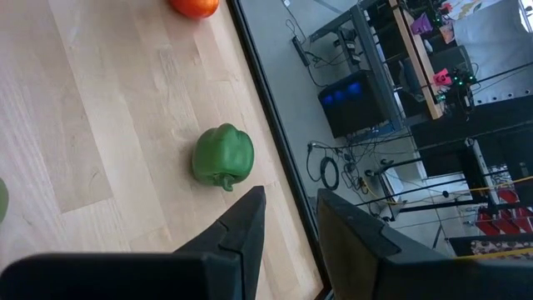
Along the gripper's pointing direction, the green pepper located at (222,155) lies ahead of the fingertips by 21.7 centimetres.
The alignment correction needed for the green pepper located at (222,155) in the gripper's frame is 6.9 centimetres to the left and 6.7 centimetres down.
